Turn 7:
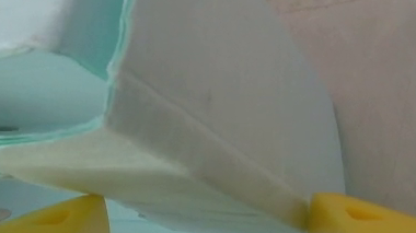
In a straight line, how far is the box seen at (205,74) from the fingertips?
40 mm.
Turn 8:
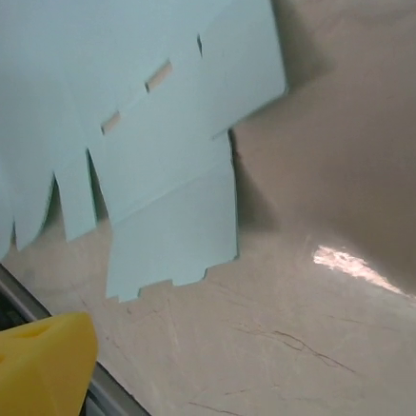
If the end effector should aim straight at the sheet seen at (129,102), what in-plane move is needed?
63 mm left; 31 mm up.
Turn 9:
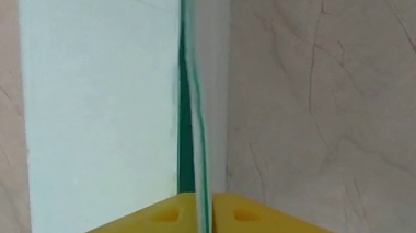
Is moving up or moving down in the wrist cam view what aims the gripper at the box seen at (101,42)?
Up.
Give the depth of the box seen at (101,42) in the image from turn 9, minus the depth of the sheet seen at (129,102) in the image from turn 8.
-79 mm.
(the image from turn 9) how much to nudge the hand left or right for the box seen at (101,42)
24 mm left.
